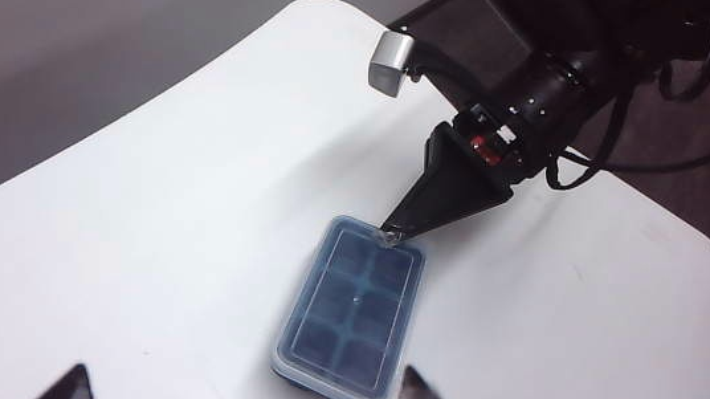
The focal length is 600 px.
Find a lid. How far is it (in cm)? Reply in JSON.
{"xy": [353, 304], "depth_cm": 34.7}
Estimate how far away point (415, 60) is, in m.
0.39
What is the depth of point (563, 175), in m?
0.51
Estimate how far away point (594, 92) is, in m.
0.36
